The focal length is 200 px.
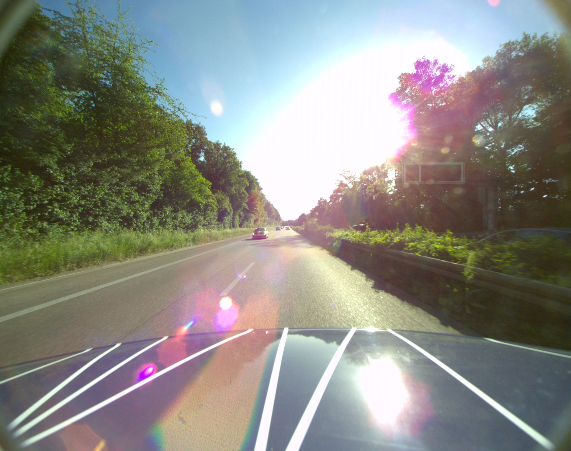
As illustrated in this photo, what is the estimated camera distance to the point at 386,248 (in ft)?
20.5

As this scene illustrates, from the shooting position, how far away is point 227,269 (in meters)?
8.05

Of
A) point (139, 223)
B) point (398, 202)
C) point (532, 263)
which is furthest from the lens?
point (398, 202)

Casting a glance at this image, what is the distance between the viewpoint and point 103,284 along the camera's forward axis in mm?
6299

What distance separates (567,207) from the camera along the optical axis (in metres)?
13.9

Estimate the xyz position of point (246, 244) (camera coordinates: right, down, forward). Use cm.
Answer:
(-385, 157, 1927)

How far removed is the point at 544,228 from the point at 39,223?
1250 inches

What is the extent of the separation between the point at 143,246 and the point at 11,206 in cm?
508

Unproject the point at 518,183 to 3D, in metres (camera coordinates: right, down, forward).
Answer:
(20.39, -3.87, 17.62)

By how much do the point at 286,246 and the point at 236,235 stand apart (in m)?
17.6

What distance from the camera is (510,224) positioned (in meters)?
19.1

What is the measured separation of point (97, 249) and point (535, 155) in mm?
30782

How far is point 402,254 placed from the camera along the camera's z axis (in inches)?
231

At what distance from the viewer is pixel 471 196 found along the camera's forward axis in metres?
21.1

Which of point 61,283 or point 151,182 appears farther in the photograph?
point 151,182

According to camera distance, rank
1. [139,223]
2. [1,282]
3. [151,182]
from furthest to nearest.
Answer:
1. [151,182]
2. [139,223]
3. [1,282]

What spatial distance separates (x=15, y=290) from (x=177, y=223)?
1599cm

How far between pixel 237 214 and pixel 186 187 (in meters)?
21.1

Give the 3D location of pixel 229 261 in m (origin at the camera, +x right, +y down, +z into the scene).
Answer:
(-2.79, 1.65, 9.82)

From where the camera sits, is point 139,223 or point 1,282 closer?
point 1,282

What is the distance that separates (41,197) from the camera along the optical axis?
9.71 m

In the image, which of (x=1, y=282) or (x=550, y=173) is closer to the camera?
(x=1, y=282)

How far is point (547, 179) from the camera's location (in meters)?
14.9
